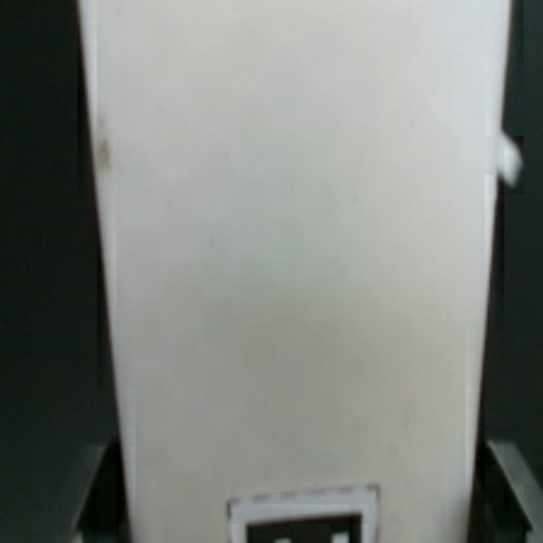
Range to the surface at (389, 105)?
58 millimeters.
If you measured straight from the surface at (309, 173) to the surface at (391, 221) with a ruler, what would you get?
14 millimeters.
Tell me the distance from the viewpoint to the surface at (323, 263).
62 millimeters.
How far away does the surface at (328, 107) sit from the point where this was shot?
58 millimeters.
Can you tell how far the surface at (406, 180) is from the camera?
60 millimeters.
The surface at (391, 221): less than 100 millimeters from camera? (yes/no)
Yes.
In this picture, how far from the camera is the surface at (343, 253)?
62 millimeters.
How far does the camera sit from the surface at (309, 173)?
60 millimeters.
